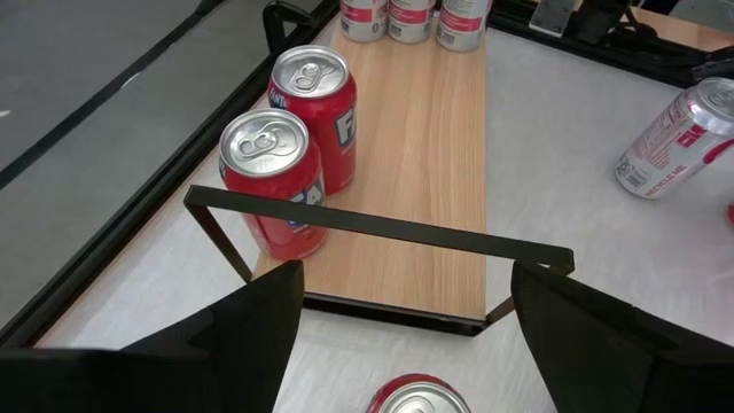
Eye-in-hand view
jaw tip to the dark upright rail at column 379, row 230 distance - 7.5 cm
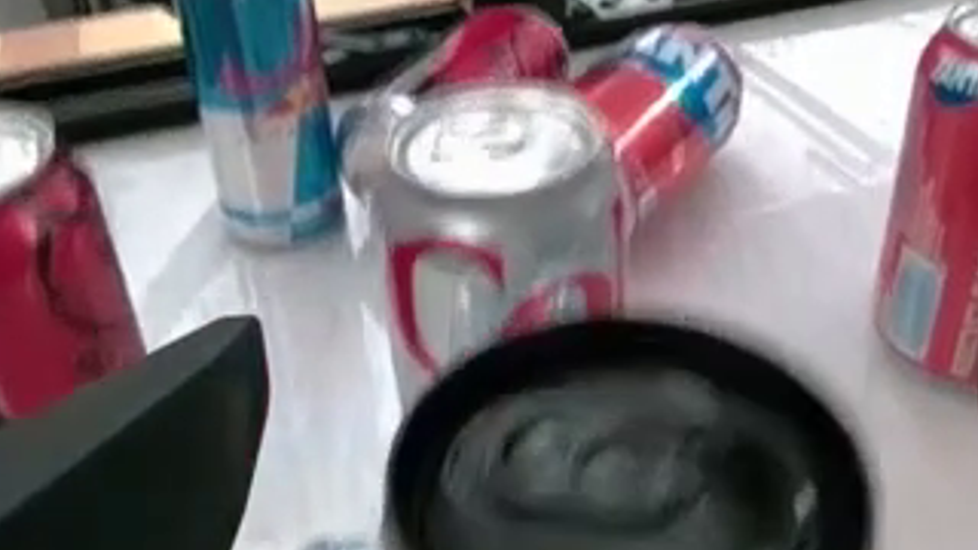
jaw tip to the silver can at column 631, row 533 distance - 1.7 cm
